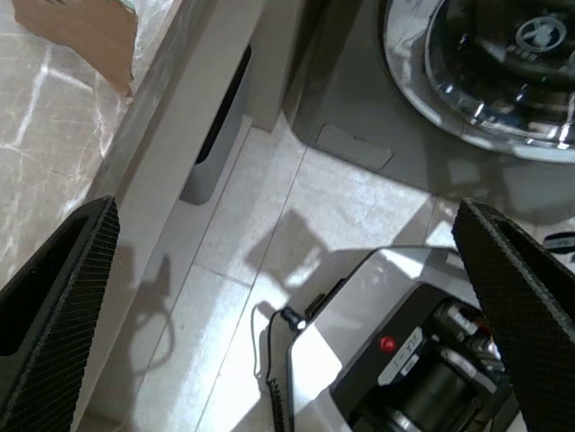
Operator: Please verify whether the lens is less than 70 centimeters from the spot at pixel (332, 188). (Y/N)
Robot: N
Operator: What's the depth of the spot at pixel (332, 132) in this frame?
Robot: About 104.2 centimeters from the camera.
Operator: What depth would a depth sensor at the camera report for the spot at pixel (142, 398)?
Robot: Approximately 101.8 centimeters.
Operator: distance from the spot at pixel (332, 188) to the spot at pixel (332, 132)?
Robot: I'd say 18.6 centimeters.
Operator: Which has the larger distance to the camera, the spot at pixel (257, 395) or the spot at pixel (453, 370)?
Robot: The spot at pixel (257, 395) is further away.
